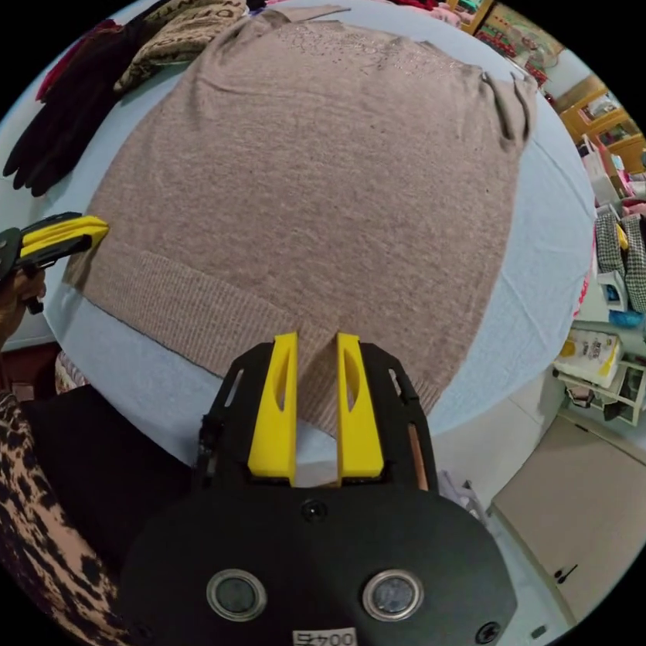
Operator: Depth reading at pixel (x=402, y=330)?
1) 9.8cm
2) 14.0cm
Robot: 2)
Operator: What's the distance between pixel (x=154, y=407) and pixel (x=216, y=205)?
1) 5.4cm
2) 3.0cm
3) 17.6cm
4) 9.7cm
Robot: 3)
Operator: In this photo, does pixel (x=304, y=285) lie less than 21cm from the point the shot was taken from?
1) Yes
2) No
Robot: 1)
